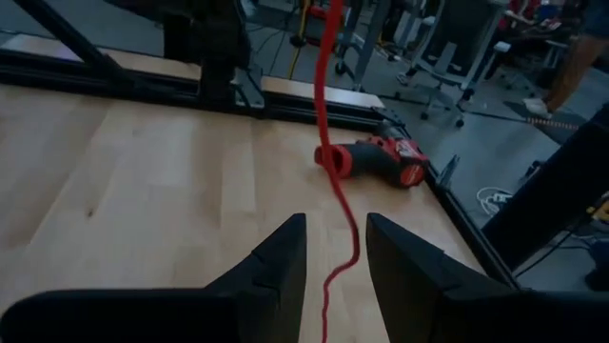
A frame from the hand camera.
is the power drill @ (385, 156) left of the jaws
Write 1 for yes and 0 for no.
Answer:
0
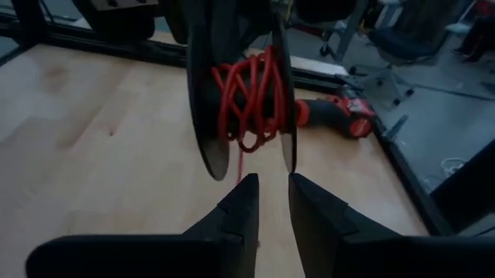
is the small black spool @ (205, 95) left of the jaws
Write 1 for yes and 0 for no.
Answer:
1
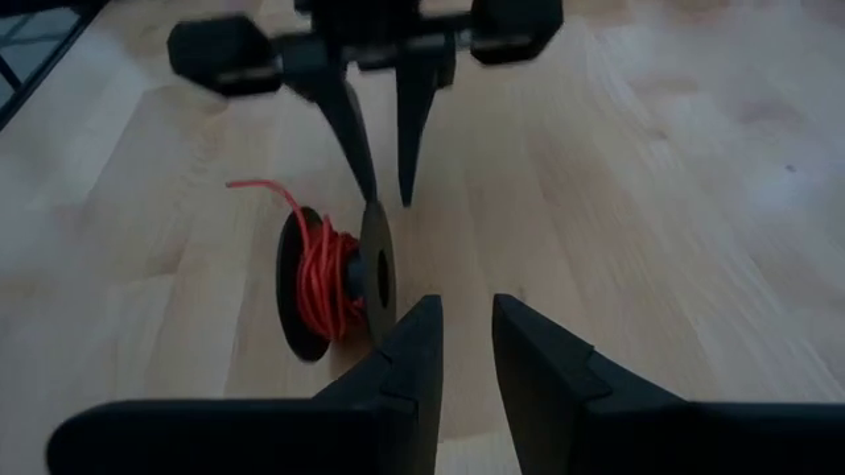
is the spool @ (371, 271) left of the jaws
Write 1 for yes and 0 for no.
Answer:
1
